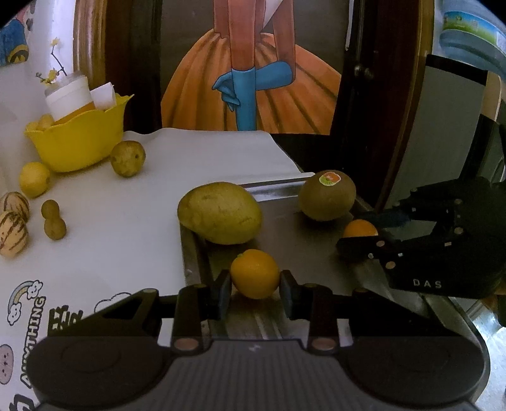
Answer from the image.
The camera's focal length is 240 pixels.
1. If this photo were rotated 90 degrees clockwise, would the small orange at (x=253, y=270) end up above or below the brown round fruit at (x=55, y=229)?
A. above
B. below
B
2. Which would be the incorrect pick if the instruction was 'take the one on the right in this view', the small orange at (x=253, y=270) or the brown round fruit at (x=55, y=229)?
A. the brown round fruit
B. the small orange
A
